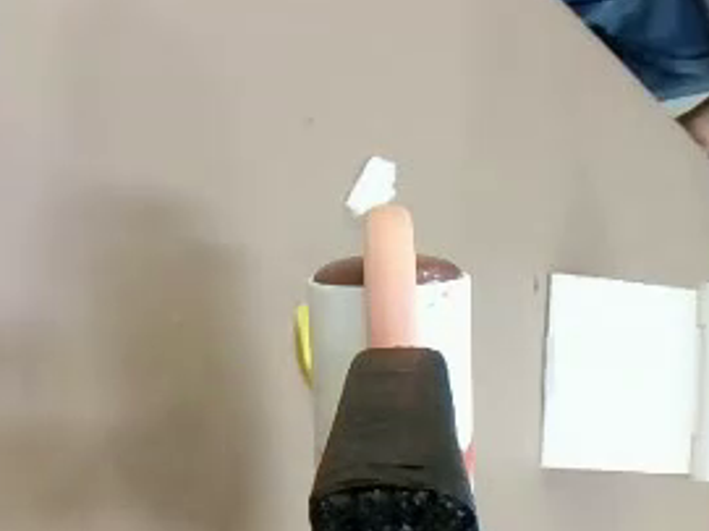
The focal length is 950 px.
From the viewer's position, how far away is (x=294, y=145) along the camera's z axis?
0.328 meters

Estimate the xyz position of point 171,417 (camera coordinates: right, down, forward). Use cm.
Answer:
(-5.4, 4.4, 27.4)

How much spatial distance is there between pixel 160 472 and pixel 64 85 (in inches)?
4.50

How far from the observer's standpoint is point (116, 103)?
0.265m

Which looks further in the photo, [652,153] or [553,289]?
[652,153]

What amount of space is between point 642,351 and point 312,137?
242 millimetres

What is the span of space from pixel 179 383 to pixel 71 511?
0.053 meters

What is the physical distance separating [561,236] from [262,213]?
0.790 feet

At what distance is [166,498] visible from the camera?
26.9 centimetres

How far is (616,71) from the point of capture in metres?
0.602

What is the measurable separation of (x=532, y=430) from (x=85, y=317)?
28.0cm

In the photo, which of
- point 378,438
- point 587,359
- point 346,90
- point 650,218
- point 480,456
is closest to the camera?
point 378,438

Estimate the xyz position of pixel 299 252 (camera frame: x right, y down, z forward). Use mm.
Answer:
(-19, -5, 326)

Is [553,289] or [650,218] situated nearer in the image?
[553,289]

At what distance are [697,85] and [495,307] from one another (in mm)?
472

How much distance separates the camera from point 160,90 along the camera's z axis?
278 mm

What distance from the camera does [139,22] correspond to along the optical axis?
27.3cm

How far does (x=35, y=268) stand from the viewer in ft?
0.784

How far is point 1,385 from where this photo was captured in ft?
0.747

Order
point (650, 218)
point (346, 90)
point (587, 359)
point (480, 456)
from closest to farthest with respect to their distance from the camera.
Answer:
1. point (346, 90)
2. point (480, 456)
3. point (587, 359)
4. point (650, 218)

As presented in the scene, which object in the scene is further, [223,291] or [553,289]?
[553,289]

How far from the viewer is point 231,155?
30.2 centimetres

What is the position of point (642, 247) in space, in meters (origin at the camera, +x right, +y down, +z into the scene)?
(0.193, -0.014, 0.620)
